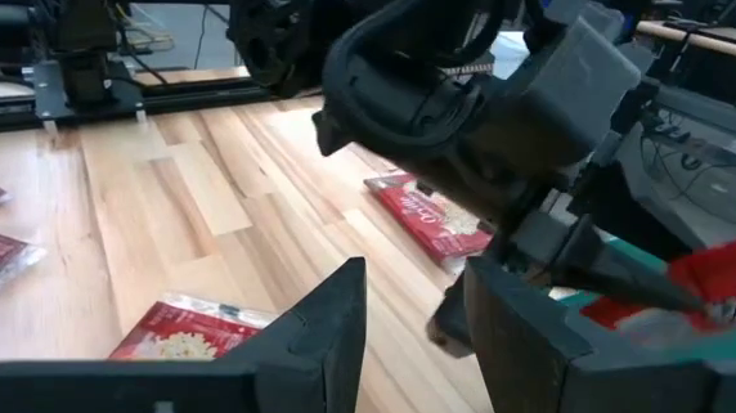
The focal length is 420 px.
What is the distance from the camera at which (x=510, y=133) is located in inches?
6.33

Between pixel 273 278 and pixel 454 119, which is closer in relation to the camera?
pixel 454 119

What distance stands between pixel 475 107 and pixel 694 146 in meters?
2.755

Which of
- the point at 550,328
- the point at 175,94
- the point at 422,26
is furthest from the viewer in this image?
the point at 175,94

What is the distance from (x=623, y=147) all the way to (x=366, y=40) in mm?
128

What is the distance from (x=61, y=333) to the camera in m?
0.316

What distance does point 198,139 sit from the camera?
58.0 cm

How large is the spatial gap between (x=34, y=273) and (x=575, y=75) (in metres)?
0.430

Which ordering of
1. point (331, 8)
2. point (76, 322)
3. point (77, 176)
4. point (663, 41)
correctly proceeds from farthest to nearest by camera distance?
point (663, 41), point (77, 176), point (76, 322), point (331, 8)

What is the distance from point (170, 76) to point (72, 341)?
530 millimetres

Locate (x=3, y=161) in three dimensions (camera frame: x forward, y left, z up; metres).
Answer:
(0.487, 0.419, 0.052)

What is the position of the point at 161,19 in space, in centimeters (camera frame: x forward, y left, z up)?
(328.1, 162.0, 146.8)

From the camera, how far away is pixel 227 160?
0.544 meters

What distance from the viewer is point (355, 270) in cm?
9.6

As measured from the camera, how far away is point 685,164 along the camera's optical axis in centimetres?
252.0

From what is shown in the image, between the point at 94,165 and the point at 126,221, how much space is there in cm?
12.7

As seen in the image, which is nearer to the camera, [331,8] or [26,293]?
[331,8]

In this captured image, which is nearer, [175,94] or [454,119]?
[454,119]

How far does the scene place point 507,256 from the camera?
0.179m

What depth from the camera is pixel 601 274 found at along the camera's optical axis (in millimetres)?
177

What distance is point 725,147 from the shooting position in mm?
2193

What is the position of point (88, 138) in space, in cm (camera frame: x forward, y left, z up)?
(55.0, 36.5, 8.9)

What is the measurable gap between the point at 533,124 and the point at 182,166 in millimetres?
469
